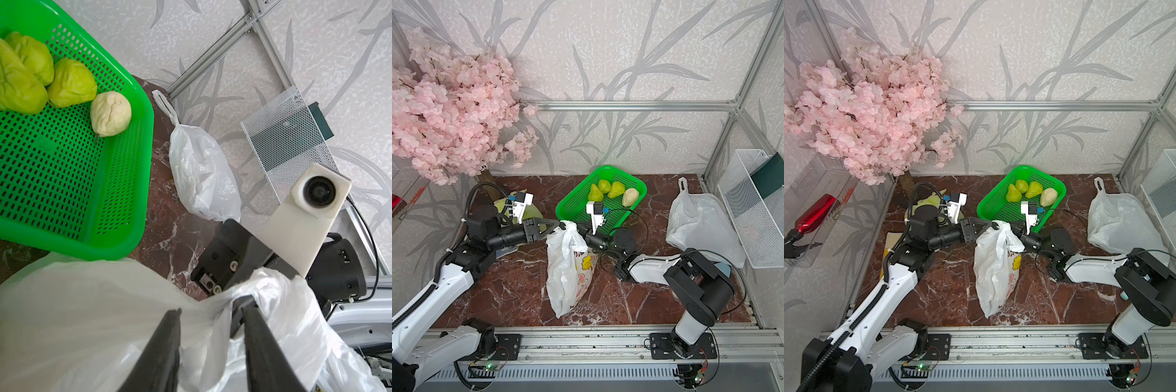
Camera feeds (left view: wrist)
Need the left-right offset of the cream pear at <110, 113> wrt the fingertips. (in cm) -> 19.6 centimeters to the left
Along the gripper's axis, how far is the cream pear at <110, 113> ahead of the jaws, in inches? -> 15.1 inches
